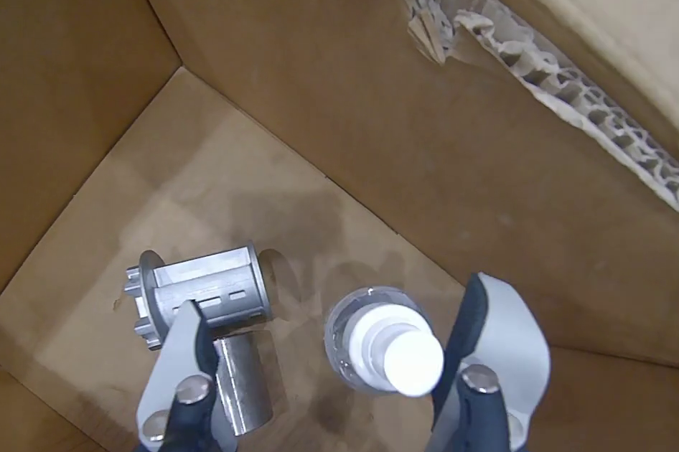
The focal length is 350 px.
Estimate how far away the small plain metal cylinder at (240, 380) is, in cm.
17.9
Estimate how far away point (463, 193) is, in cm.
13.3
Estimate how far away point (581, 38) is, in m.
0.067
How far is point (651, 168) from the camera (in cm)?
7.4
